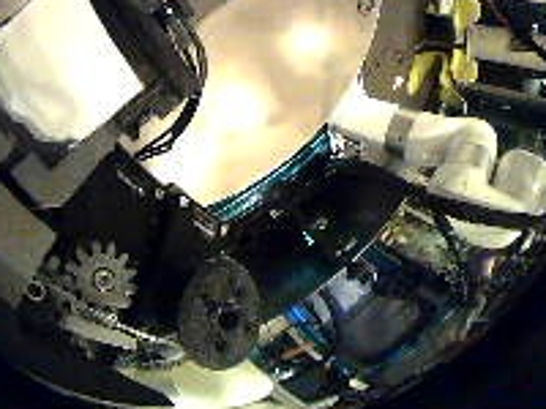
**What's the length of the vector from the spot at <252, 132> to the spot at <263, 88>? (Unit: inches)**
2.2 inches

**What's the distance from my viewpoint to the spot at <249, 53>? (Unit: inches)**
7.0 inches

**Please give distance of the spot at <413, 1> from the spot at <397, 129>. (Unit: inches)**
104.4 inches

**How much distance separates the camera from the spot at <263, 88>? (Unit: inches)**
8.6 inches

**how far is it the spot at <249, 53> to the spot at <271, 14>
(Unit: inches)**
2.1 inches

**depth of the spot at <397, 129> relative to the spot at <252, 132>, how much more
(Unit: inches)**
3.3 inches

